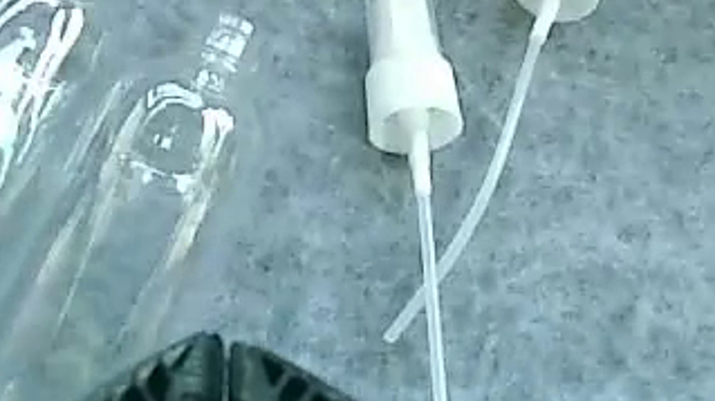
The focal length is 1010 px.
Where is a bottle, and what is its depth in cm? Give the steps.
Pixel: (77, 310)
Edges: (58, 202), (175, 292)
Size in pixels = sqrt((175 - 58)^2 + (292 - 202)^2) = 148 px
Real size ≈ 3.6 cm
Depth = focal length * real size / size in pixels = 1010 * 3.6 / 148 = 24.6 cm
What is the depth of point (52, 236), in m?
0.237
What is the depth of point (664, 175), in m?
0.259
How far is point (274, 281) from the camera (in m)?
0.237
